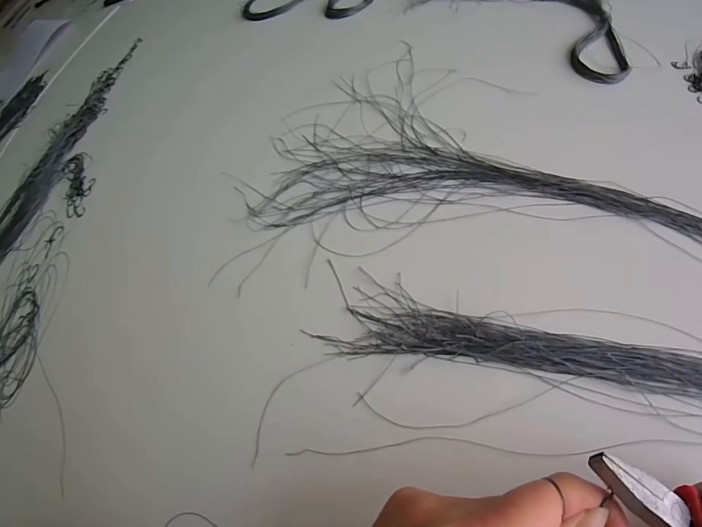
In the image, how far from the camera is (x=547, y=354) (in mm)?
186

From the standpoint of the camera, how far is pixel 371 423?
0.198 m

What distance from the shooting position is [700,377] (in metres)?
0.163

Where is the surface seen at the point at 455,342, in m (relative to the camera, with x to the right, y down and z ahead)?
(0.046, 0.034, 0.199)

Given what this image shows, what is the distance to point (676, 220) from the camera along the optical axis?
20.3 centimetres

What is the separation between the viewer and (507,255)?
0.715ft

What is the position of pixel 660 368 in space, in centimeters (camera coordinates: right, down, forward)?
(13.5, 4.5, 17.1)

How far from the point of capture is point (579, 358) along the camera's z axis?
0.599 feet

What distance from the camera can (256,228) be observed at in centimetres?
26.4

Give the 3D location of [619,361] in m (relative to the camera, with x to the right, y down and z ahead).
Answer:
(0.116, 0.042, 0.177)

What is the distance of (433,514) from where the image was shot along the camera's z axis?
0.373 feet

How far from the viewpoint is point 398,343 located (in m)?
0.209

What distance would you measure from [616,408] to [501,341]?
5.9cm
